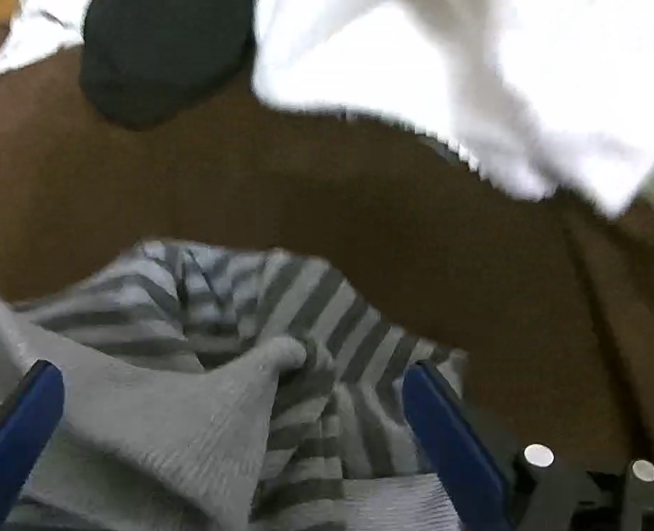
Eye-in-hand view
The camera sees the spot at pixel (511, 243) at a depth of 25 centimetres.
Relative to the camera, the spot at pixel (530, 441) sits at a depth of 18 centimetres.
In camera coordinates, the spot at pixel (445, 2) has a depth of 22 centimetres.
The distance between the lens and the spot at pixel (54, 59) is 47 centimetres.
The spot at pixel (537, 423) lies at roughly 19 centimetres from the camera.
